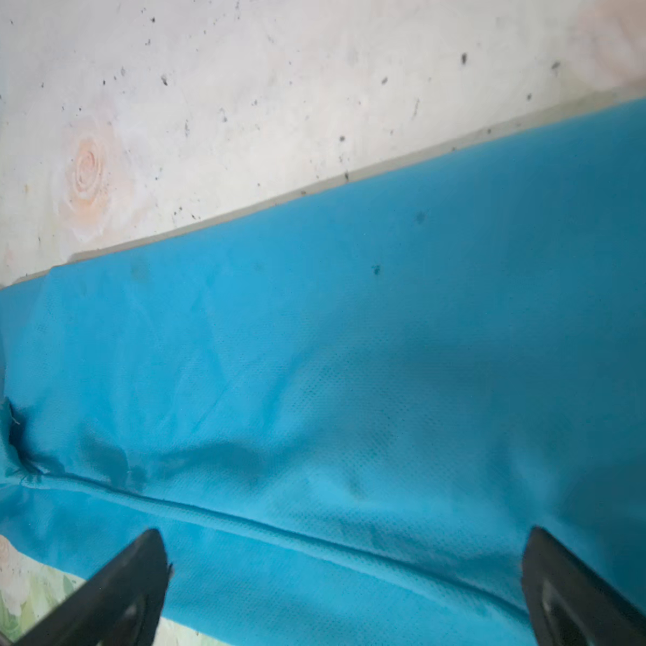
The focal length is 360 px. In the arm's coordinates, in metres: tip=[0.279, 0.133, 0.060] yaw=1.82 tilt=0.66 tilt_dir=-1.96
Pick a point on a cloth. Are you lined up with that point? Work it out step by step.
Cloth: pixel (553, 328)
Where the gripper would land if lowered straight down: (398, 484)
Gap right in the picture ≈ 0.045 m
Gap up in the picture ≈ 0.051 m
Picture right, in the arm's axes = (cos(yaw), sin(yaw)) = (cos(1.82), sin(1.82)) = (-0.247, 0.969)
Picture up, in the arm's axes = (-sin(yaw), cos(yaw)) = (-0.969, -0.247)
Move = gap right * picture right + gap up * picture up = 0.045 * (-0.247, 0.969) + 0.051 * (-0.969, -0.247) = (-0.061, 0.031) m
Target = tip + move = (0.279, 0.133) + (-0.061, 0.031) = (0.218, 0.164) m
Distance to move = sqrt((-0.061)^2 + 0.031^2) = 0.068 m
Lined up (within 0.02 m)? 0.068 >= 0.02, so no
